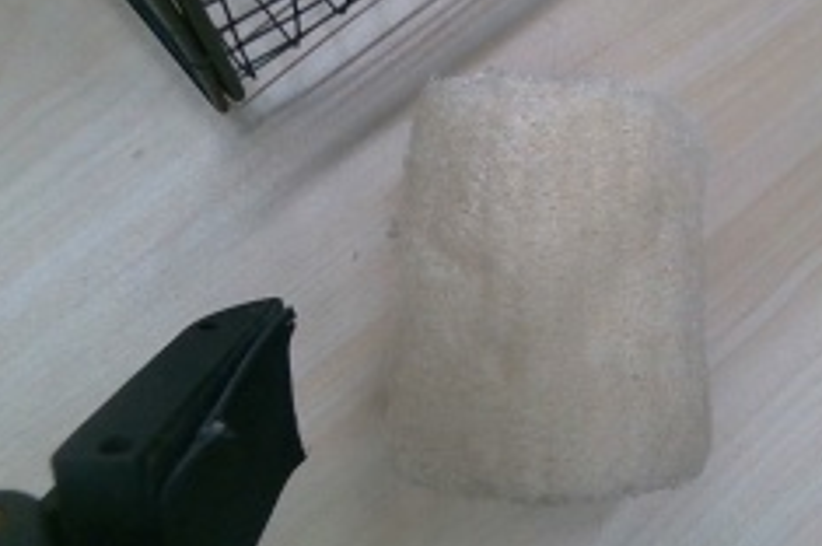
Question: is the pale loofah sponge seen at [547, 369] over 4 centimetres wide
A. Yes
B. No
Answer: A. Yes

Question: I want to know how far the pale loofah sponge seen at [547, 369] is from the camera.
A. 13.0 centimetres
B. 21.2 centimetres
C. 8.0 centimetres
D. 34.4 centimetres
Answer: A. 13.0 centimetres

